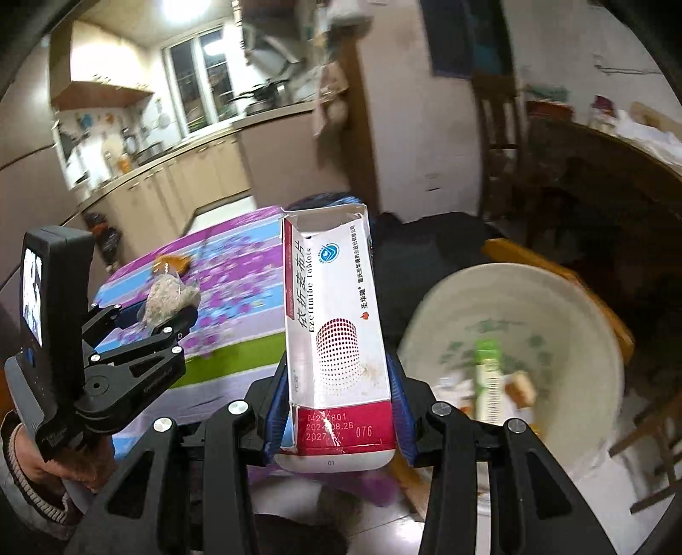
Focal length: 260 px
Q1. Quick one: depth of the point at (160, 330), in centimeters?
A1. Somewhere near 16.3 centimetres.

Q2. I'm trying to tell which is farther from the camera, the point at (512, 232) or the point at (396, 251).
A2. the point at (512, 232)

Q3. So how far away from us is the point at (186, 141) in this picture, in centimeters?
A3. Roughly 233.6 centimetres.

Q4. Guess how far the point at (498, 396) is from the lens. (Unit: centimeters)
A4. The camera is 29.1 centimetres from the point at (498, 396).

